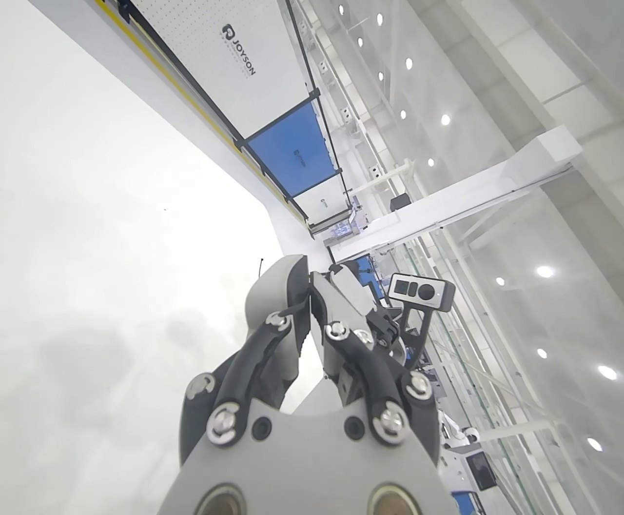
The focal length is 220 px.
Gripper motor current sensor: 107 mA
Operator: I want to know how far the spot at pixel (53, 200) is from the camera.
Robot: 0.19m, roughly.
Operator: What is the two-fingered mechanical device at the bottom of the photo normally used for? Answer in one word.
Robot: Gripping
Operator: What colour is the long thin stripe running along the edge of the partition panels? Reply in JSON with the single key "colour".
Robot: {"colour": "yellow"}
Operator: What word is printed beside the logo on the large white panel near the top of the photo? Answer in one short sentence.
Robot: The panel is printed with the word JOYSON.
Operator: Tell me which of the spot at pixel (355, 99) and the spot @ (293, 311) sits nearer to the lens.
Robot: That's the spot @ (293, 311).
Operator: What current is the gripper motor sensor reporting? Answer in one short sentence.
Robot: The gripper motor current is 107 mA.
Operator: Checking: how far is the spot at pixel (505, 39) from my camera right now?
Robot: It's roughly 2.73m from the lens.
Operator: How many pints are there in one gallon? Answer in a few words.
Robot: Eight pints
